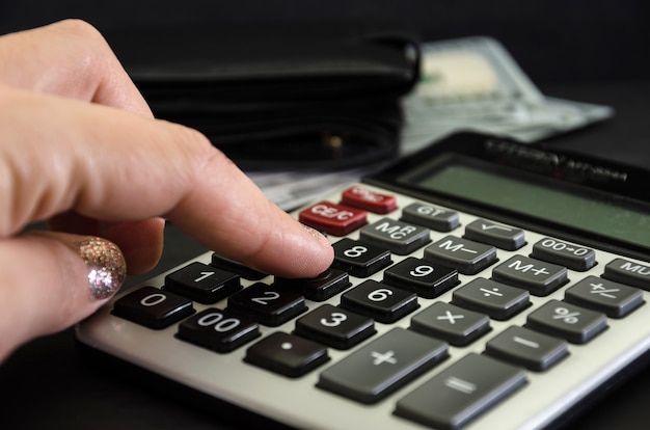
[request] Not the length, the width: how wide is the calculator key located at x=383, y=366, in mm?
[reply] That'd be about 11 mm.
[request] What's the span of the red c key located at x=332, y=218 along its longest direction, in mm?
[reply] About 18 mm, I think.
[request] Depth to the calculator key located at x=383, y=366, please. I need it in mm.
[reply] Roughly 334 mm.
